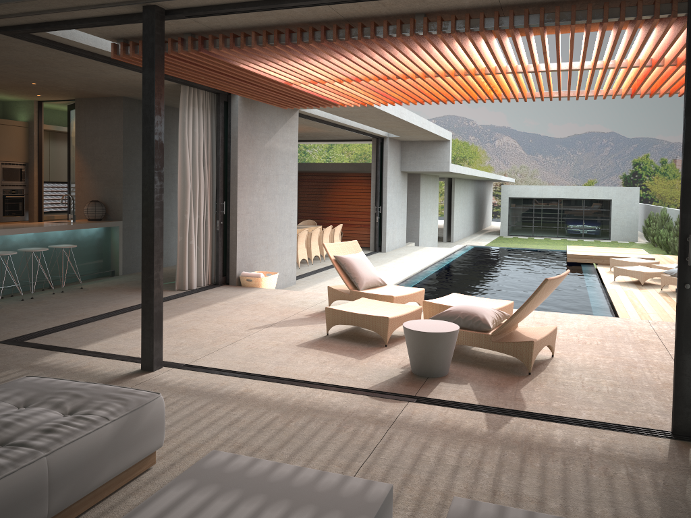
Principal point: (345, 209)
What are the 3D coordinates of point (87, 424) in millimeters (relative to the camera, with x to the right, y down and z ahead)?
(-1203, 1005, 2779)

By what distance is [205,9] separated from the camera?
4748 mm

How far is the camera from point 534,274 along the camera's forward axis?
13150 millimetres

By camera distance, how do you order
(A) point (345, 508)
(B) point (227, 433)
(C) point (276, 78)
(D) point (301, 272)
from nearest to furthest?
(A) point (345, 508), (B) point (227, 433), (C) point (276, 78), (D) point (301, 272)

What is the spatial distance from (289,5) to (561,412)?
357cm

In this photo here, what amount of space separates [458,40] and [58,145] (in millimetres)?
9137

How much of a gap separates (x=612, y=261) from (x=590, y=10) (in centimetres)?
1077

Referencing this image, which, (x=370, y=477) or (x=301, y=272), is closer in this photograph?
(x=370, y=477)

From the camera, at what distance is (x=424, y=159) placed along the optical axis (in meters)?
17.9

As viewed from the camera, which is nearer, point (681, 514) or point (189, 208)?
point (681, 514)

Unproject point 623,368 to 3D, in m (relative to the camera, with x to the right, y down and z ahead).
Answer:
(2.44, 1.40, 5.22)

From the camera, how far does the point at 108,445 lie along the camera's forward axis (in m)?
2.82

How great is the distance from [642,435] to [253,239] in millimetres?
6821

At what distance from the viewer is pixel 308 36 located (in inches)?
204

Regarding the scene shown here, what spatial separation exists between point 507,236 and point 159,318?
29404 mm

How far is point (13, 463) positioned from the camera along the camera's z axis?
2.39 m

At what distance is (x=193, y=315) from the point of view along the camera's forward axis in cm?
705

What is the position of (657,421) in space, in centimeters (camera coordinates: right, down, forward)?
(211, 144, 404)

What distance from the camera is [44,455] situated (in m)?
2.49

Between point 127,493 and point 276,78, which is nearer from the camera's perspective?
point 127,493

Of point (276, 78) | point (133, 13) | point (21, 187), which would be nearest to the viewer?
point (133, 13)

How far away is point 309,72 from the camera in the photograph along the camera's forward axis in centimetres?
648

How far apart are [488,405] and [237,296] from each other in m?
4.75
